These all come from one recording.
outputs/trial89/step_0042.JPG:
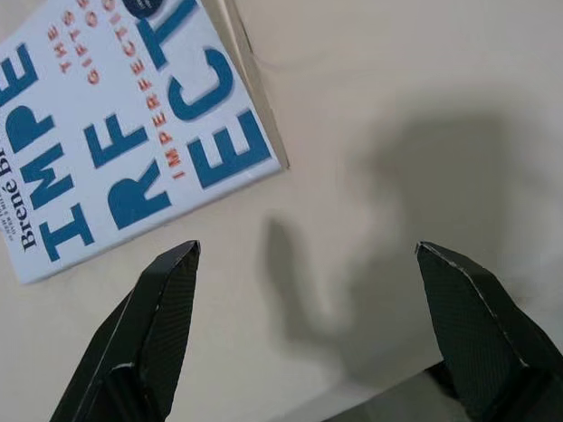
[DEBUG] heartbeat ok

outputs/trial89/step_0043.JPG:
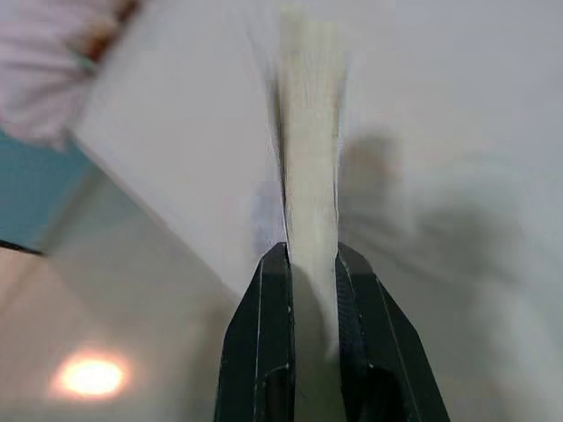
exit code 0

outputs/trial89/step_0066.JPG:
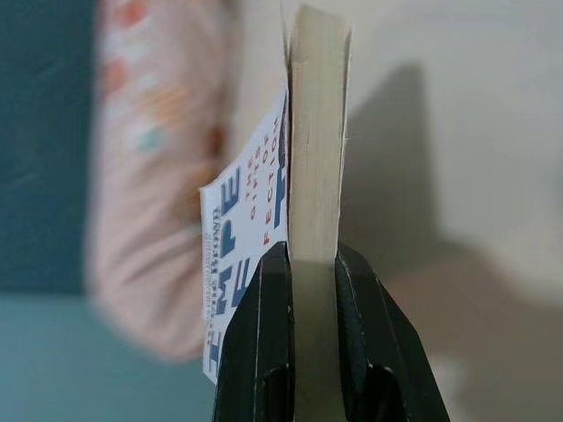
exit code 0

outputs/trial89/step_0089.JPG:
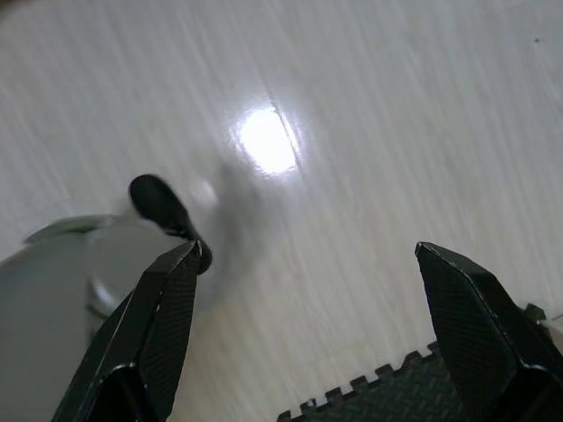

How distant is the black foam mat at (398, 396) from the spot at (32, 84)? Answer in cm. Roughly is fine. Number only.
79
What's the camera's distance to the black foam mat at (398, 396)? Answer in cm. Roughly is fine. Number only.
64
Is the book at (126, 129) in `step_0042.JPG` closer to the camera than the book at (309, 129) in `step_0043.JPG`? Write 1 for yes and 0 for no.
0
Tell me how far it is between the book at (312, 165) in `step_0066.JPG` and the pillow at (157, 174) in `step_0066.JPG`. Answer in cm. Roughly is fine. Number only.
35
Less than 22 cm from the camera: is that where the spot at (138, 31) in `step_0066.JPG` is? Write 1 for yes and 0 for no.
0
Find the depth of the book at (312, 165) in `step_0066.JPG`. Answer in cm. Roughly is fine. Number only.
10
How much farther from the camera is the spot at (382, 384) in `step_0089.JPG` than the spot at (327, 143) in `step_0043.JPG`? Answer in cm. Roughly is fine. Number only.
54
